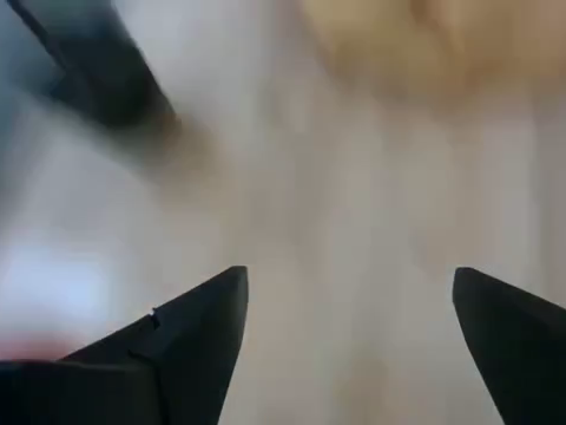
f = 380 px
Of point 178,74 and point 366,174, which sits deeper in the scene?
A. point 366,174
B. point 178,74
B
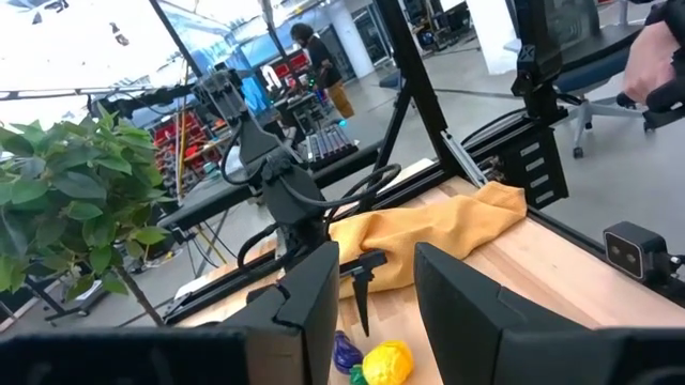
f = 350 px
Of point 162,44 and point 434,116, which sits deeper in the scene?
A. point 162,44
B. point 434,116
A
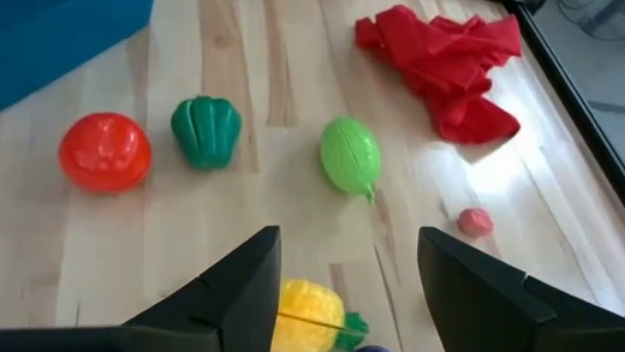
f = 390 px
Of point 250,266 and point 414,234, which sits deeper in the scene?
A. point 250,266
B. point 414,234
B
